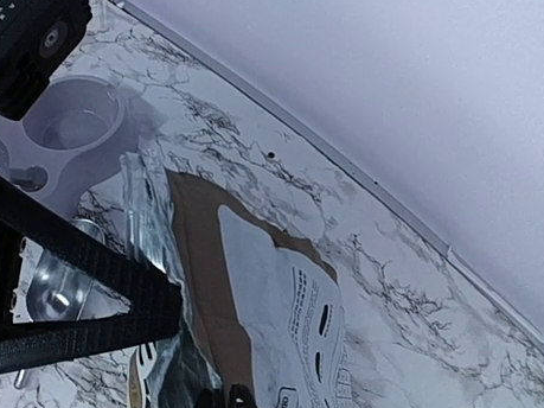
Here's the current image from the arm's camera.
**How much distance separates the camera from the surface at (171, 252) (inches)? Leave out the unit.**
4.9

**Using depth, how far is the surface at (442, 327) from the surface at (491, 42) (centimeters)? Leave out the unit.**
33.5

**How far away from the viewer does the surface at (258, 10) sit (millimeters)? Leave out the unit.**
533

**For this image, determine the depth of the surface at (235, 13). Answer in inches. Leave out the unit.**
22.2

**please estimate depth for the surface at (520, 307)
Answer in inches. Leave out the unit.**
20.4

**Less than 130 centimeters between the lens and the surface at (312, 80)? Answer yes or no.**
Yes.

